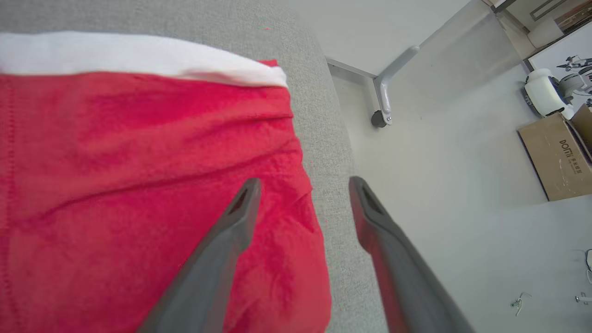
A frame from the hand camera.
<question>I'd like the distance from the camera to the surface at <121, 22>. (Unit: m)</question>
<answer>about 0.168 m</answer>
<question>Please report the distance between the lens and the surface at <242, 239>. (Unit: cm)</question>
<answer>about 8.3 cm</answer>
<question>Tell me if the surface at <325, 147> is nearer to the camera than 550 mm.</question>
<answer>yes</answer>
